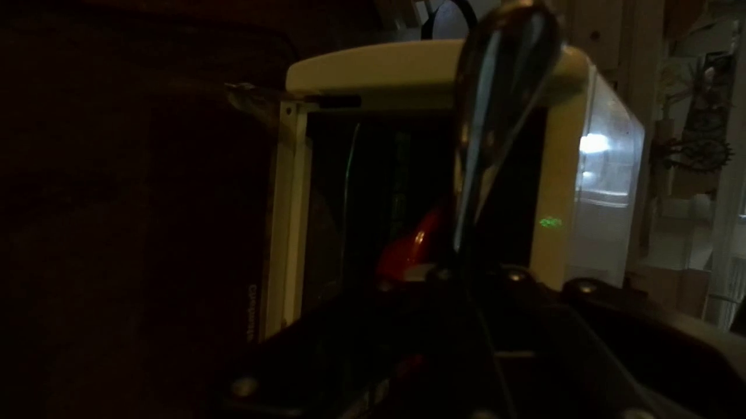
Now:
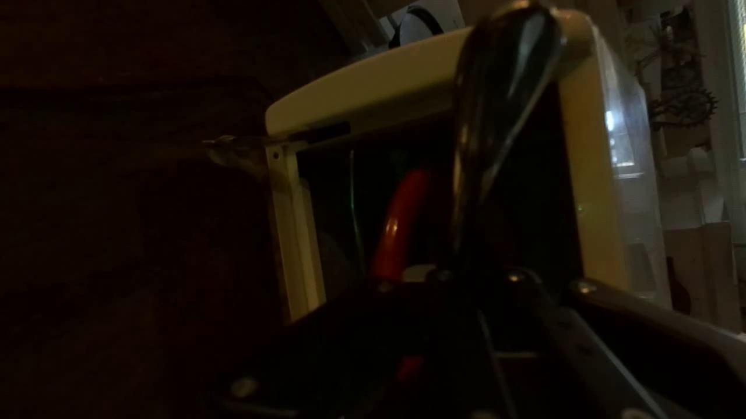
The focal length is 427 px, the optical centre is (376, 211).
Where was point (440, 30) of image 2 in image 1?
[475, 22]
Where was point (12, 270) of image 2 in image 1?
[37, 161]
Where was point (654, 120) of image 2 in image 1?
[666, 157]
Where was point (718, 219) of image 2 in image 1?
[701, 267]
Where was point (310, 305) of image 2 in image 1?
[290, 251]
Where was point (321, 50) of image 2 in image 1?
[354, 19]
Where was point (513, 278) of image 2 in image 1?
on the gripper
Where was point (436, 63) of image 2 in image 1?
[449, 64]
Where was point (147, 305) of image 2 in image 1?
[146, 218]
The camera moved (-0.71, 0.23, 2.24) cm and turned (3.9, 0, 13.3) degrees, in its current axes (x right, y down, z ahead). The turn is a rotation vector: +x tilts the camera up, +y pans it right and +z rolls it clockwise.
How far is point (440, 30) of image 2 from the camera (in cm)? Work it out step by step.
Match in image 1: (475, 22)
Lens distortion: small
Corrected for the turn = (475, 22) rotated by (-3.9, 0, -13.3) degrees = (431, 39)
Parallax in x = 431 − 440 = -9 px, too small to triangulate
Depth by eye ≈ 52.5 cm
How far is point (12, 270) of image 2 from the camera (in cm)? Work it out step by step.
Match in image 1: (37, 161)
Lens distortion: small
Corrected for the turn = (37, 161) rotated by (-3.9, 0, -13.3) degrees = (38, 269)
Parallax in x = 38 − 12 = 26 px
Pixels from centre = 38 − 376 = -338 px
Depth = (focal length × move right − pixels from centre × move ahead) ÷ parallax = (427 × (-0.71) − (-338) × 2.24) ÷ 26 = (-303.17 − (-757.12)) ÷ 26 = 453.95 ÷ 26 = 17.5 cm
